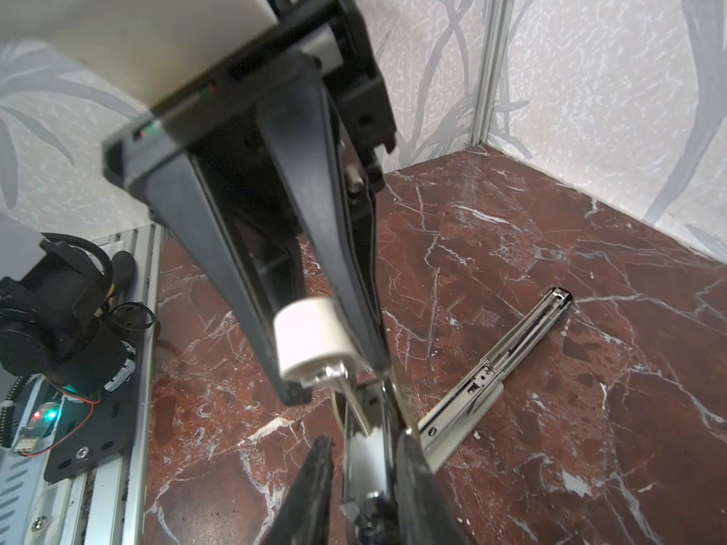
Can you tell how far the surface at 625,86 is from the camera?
approx. 19.0in
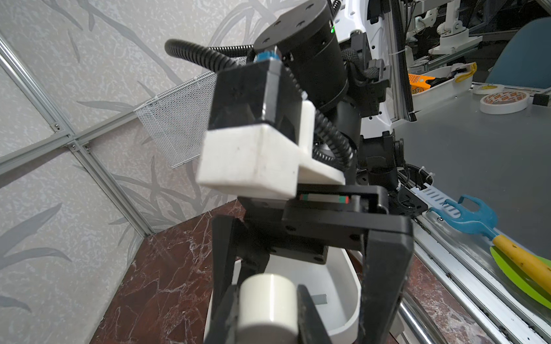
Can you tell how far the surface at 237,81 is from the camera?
approx. 3.2in
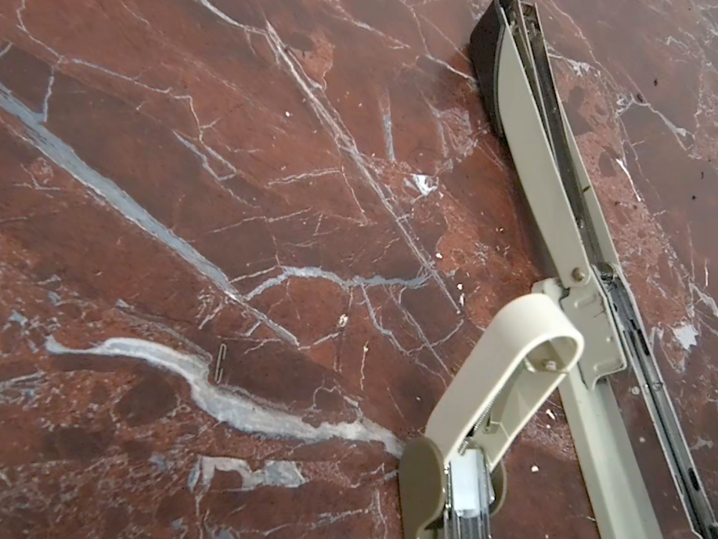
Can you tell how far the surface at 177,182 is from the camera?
approx. 7.4in
